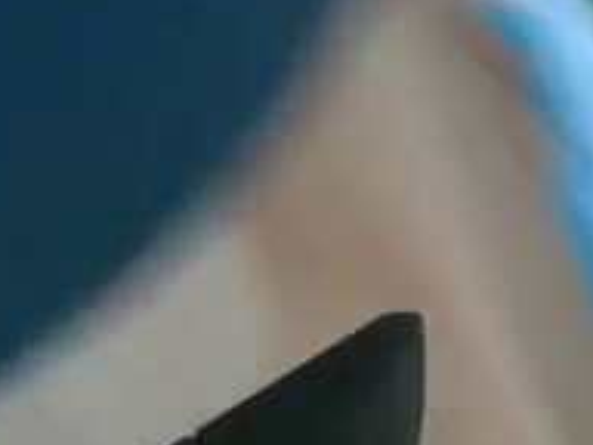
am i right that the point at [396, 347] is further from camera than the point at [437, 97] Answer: Nope.
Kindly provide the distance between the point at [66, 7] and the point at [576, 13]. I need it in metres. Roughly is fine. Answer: 0.10 metres.
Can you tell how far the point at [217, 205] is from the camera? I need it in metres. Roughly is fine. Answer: 0.21 metres.
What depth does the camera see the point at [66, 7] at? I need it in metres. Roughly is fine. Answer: 0.22 metres.
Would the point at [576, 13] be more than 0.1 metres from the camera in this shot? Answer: Yep.
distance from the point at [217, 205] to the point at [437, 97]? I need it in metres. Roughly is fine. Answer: 0.05 metres.
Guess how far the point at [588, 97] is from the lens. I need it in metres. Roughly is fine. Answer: 0.20 metres.
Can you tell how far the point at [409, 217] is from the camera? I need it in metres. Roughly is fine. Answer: 0.21 metres.
